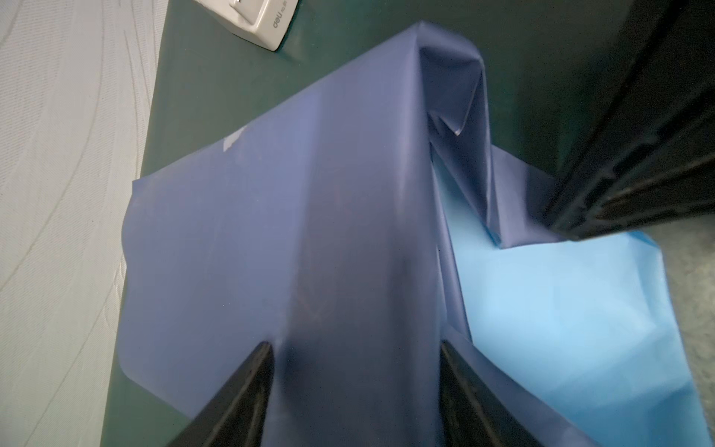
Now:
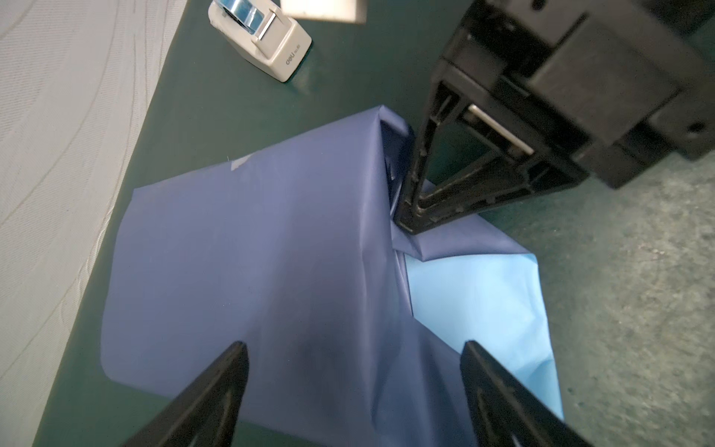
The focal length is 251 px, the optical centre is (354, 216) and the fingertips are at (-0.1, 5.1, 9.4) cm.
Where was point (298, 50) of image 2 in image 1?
[285, 7]
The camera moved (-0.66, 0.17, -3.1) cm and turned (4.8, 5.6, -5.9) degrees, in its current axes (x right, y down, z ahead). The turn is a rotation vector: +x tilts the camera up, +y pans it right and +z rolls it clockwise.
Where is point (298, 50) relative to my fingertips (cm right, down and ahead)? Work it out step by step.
In image 1: (285, 7)
Lens distortion: small
Corrected for the turn = (285, 7) rotated by (-4.8, -5.6, 5.9) degrees = (284, 29)
Parallax in y = 29 - 50 = -21 px
Pixels from centre = 29 - 216 = -187 px
Depth = (focal length × move down - pixels from centre × move ahead) / parallax = (251 × 0.17 - (-187) × (-3.1)) / (-21) = (42.67 - 579.7) / (-21) = -537.03 / (-21) = 25.6 cm
Right of the camera ≈ -5.7 cm
Down from the camera ≈ -15.9 cm
From the fingertips = (right, down, depth) - fingertips = (-5.7, -15.9, 25.6) - (-0.1, 5.1, 9.4) = (-5.6, -21.0, 16.2) cm
Between the fingers? no
